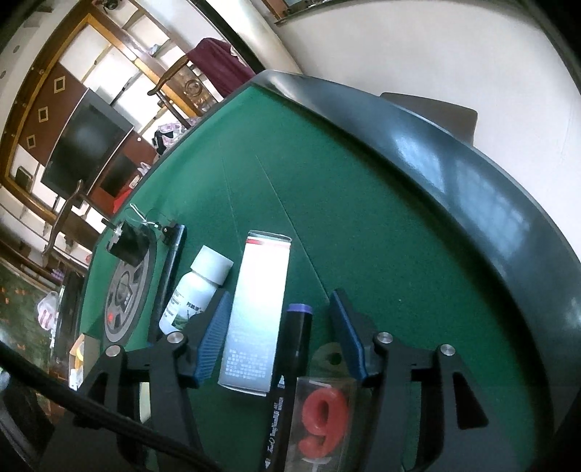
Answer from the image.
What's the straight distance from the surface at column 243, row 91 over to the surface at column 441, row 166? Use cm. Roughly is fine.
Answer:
53 cm
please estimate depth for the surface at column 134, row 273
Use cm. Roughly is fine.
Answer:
30 cm
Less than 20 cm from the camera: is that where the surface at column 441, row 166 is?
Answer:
yep
